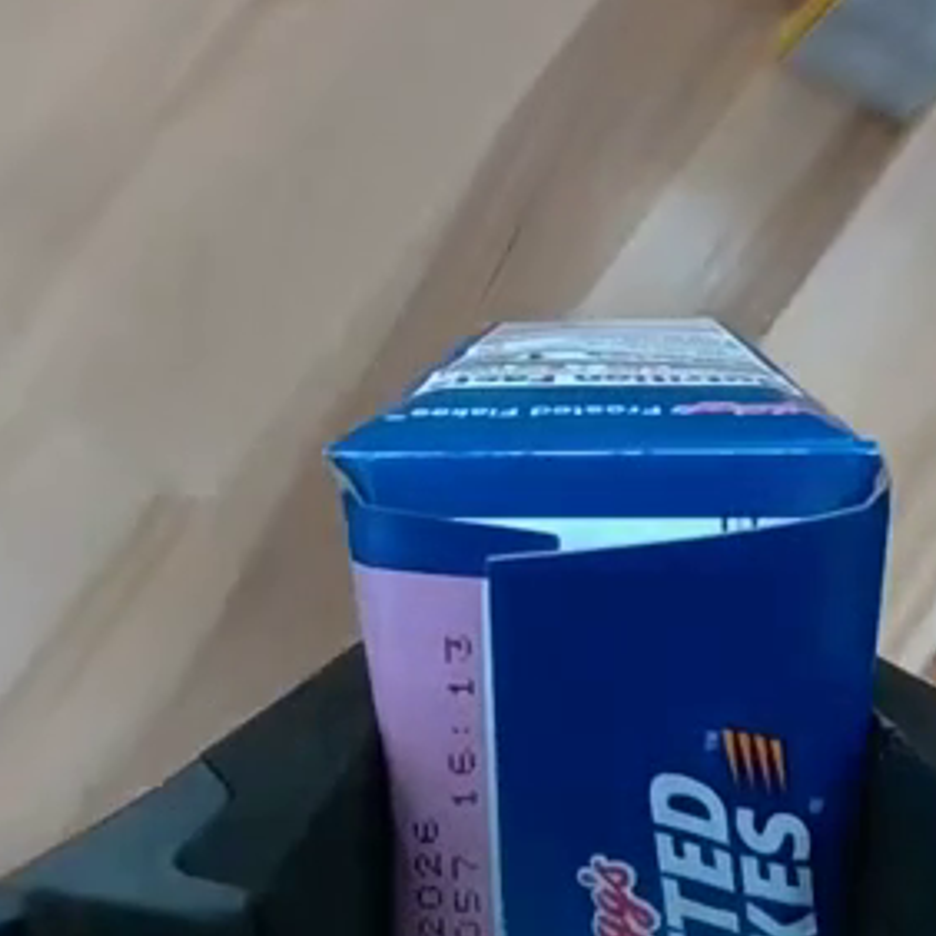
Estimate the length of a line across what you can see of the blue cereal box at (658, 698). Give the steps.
Real size ≈ 3.6 cm
Endpoints: (373, 698), (871, 698)
Size in pixels = 871 − 373 = 498 px
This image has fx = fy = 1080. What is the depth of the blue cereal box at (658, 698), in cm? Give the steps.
Distance = focal length × real size ÷ size in pixels = 1080 × 3.6 ÷ 498 = 7.8 cm
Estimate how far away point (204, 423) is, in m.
0.27
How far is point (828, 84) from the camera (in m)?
0.29
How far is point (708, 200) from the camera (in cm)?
28.4
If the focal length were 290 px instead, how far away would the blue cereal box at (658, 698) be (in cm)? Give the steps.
Distance = focal length × real size ÷ size in pixels = 290 × 3.6 ÷ 498 = 2.1 cm
